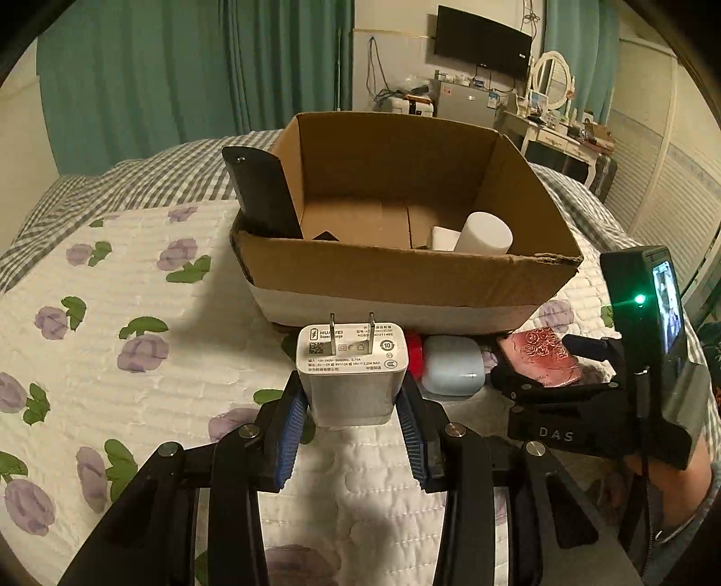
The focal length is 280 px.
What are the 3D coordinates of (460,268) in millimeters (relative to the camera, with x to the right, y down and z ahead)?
(58, -21, 137)

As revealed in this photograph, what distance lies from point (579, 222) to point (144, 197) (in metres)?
0.677

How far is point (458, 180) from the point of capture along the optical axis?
281 mm

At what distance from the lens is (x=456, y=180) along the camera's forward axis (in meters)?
0.282

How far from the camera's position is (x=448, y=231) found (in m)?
0.245

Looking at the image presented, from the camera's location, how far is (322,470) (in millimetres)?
135

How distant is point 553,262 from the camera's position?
0.130 meters

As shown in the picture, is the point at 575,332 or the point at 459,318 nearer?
the point at 459,318

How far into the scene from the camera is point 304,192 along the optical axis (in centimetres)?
29.0

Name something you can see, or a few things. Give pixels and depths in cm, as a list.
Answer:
- white cylinder [485,232]: 14.9 cm
- white charger plug [352,374]: 9.4 cm
- cardboard box [406,280]: 14.7 cm
- black remote [262,194]: 11.5 cm

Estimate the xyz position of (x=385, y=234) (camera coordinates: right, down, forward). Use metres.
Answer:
(0.036, -0.077, 0.278)

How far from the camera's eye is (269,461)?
0.067 meters

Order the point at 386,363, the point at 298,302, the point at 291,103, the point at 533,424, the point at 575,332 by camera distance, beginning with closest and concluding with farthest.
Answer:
the point at 386,363 < the point at 533,424 < the point at 298,302 < the point at 575,332 < the point at 291,103

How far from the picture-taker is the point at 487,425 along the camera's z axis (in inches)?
6.53

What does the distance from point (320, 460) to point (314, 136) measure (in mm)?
283

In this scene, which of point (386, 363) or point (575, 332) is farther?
point (575, 332)

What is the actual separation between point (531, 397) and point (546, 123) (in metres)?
2.070

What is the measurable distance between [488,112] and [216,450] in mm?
2014
